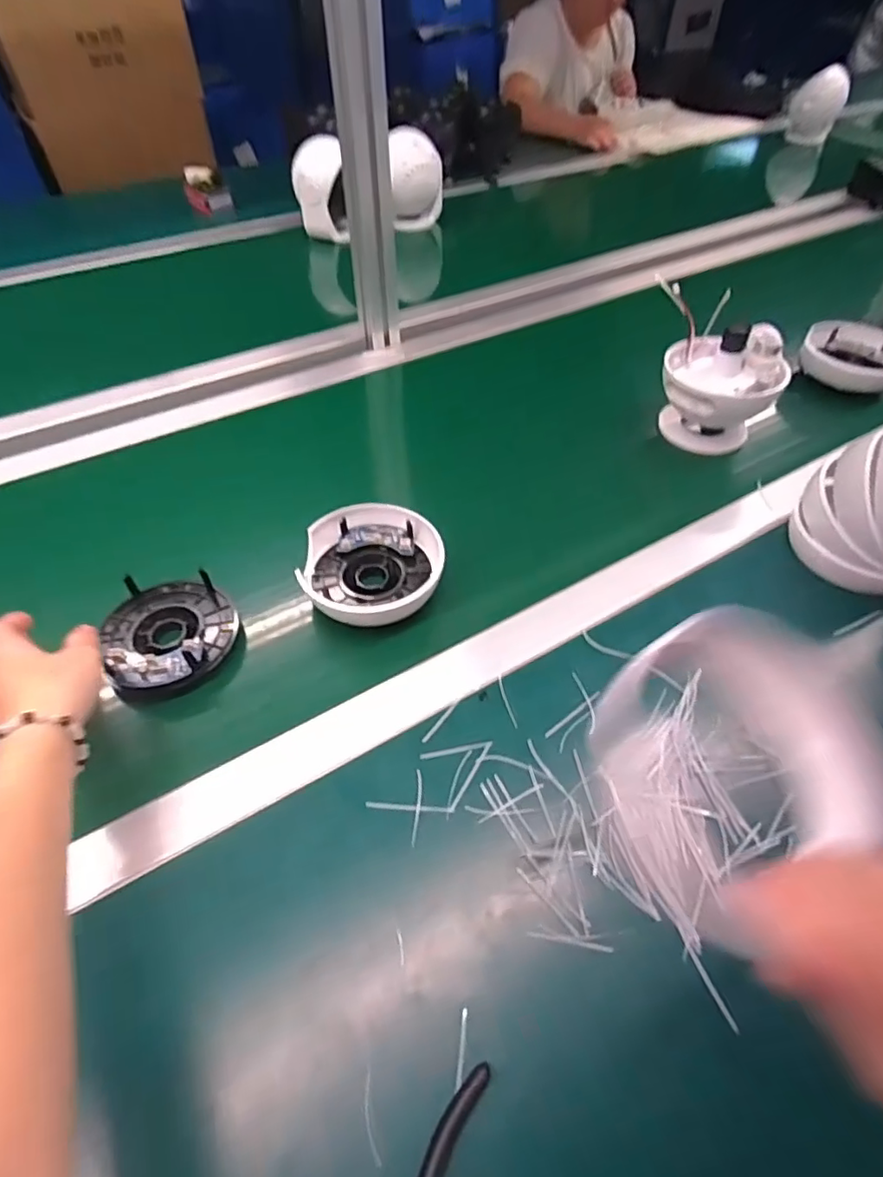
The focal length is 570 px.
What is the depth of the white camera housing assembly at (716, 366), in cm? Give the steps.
Endpoints: (676, 283), (676, 448)
True span ≈ 17.3 cm
Span in pixels = 448 − 283 = 165 px
Depth = focal length × true span / span in pixels = 570 × 17.3 / 165 = 59.8 cm
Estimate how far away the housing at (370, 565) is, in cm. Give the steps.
Endpoints: (294, 571), (444, 571)
True span ≈ 12.3 cm
Span in pixels = 444 − 294 = 150 px
Depth = focal length × true span / span in pixels = 570 × 12.3 / 150 = 46.7 cm
